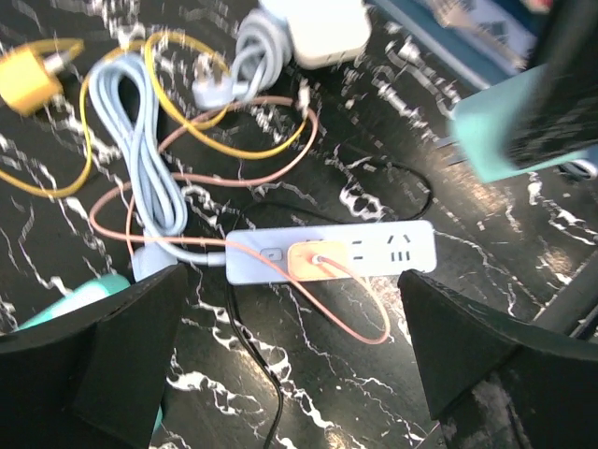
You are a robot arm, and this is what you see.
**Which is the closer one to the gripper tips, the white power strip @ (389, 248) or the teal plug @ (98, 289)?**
white power strip

